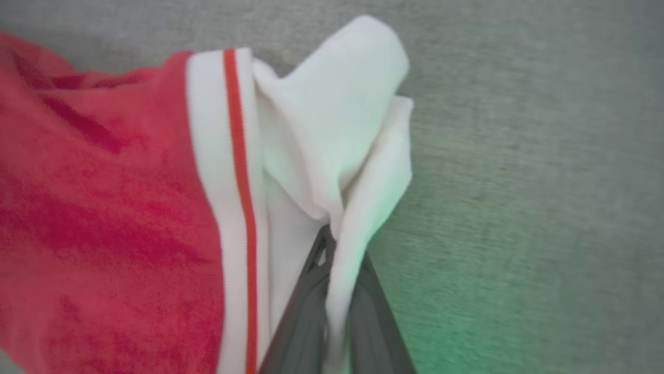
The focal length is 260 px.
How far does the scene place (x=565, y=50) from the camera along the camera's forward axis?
0.389 ft

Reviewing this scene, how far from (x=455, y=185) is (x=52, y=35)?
0.770 feet

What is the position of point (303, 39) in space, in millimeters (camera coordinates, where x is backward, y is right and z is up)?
(-124, -13, 71)

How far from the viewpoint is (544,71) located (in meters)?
0.12

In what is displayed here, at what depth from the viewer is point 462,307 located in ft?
0.38

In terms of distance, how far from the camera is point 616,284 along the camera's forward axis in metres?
0.11

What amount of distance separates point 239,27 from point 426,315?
0.542 ft

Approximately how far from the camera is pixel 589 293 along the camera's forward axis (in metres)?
0.11

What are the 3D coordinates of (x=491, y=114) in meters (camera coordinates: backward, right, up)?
(-0.118, 0.075, 0.033)

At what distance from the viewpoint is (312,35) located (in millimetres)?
124

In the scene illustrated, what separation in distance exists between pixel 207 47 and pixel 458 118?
127mm

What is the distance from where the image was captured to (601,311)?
11.2cm

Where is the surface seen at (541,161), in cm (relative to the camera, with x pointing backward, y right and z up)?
(-11.6, 9.7, 1.1)

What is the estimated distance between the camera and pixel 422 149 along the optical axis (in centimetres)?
11.9

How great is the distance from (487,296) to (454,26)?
12.8cm

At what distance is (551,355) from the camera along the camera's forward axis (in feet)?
0.37

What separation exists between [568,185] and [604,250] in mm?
35
